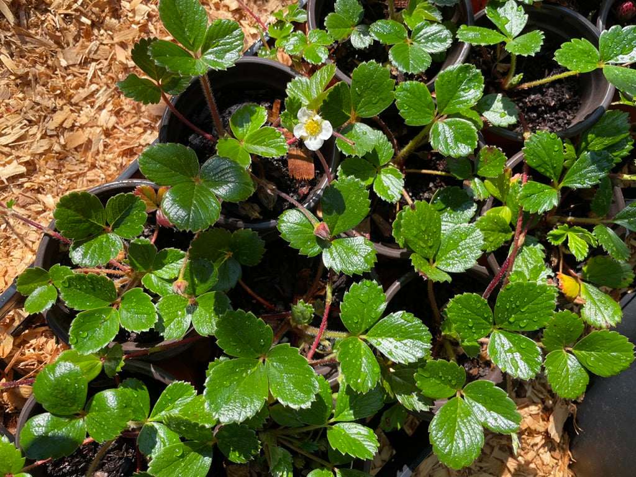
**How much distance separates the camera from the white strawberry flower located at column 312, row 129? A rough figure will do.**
51 centimetres

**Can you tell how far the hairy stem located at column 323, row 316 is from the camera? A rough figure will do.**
52 centimetres

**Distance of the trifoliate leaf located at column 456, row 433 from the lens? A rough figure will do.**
48 centimetres

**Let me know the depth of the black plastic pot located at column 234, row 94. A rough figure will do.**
59 centimetres

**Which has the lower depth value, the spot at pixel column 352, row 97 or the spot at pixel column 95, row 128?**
the spot at pixel column 352, row 97

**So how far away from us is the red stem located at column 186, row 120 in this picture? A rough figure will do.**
53 centimetres

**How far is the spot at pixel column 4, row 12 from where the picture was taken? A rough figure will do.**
65 centimetres

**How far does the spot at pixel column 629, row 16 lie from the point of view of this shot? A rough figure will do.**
65 centimetres

